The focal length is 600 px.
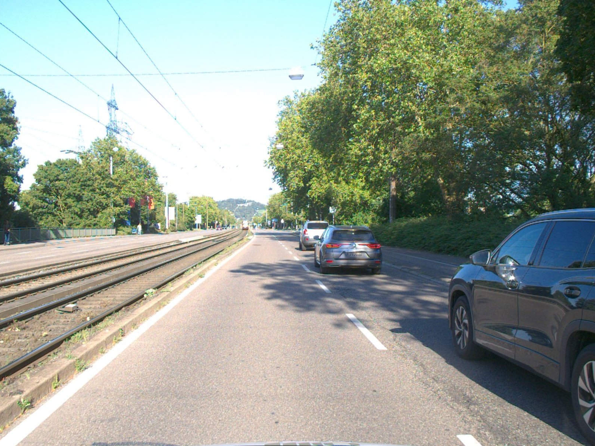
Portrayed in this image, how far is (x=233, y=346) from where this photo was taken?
290 inches

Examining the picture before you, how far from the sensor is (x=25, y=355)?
819 cm

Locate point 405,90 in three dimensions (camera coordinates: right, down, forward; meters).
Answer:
(5.63, -6.55, 31.33)

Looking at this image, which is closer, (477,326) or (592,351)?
(592,351)

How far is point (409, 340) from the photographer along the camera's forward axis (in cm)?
798

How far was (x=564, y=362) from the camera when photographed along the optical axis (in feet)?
15.6

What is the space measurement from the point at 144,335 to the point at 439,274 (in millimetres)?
11558

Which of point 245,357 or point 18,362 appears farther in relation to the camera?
point 18,362

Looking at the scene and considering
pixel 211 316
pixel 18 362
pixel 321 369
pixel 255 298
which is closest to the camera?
pixel 321 369

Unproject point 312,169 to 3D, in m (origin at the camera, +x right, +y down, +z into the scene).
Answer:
(1.92, -6.69, 79.05)

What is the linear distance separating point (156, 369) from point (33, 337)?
4266 millimetres

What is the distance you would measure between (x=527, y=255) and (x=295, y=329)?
3968 millimetres

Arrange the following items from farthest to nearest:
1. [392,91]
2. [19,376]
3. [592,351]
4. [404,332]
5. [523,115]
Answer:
[392,91] > [523,115] > [404,332] > [19,376] > [592,351]

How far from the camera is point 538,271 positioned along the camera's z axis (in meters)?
5.29

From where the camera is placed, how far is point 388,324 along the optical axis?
30.4 feet

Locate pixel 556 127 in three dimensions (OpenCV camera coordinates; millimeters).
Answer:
(10813, -3799, 25417)

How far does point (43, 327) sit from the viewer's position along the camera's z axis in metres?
10.4

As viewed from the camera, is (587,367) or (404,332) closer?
(587,367)

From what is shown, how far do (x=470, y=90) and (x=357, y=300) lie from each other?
1743 cm

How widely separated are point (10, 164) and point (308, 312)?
4240cm

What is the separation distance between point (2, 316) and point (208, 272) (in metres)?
7.47

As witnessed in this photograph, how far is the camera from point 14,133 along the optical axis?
4741 centimetres

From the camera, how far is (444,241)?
93.6 feet
